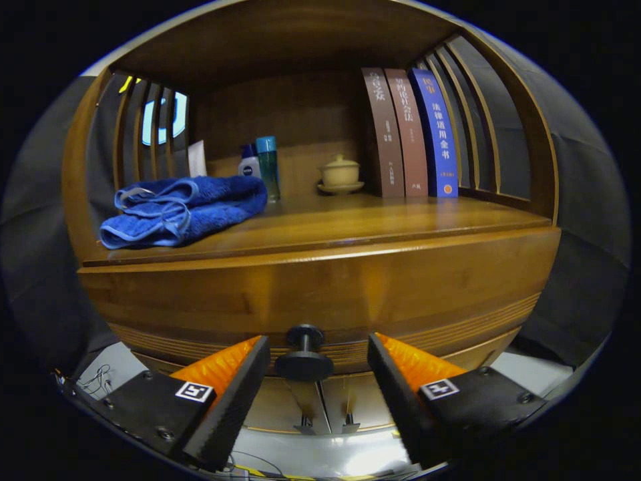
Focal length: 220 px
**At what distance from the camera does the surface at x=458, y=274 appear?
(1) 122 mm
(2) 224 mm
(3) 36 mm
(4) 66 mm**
1

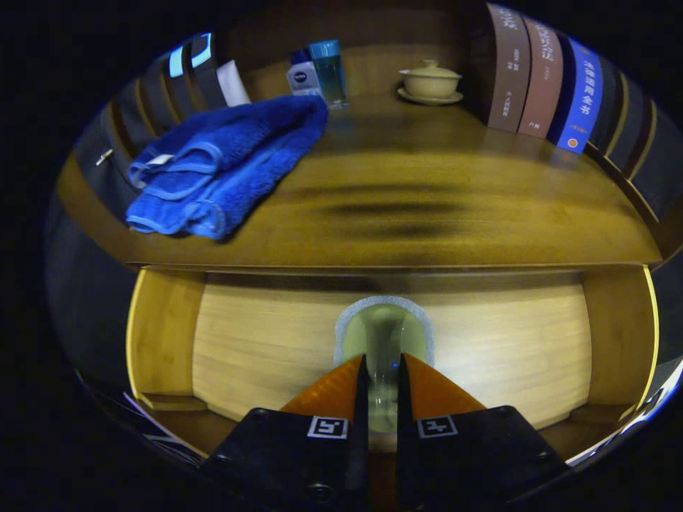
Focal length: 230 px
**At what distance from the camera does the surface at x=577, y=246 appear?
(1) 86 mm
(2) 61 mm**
1

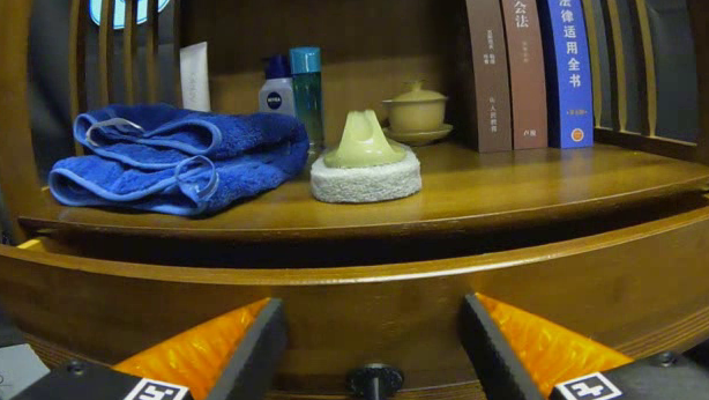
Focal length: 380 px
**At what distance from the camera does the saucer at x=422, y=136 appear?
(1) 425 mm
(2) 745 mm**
1

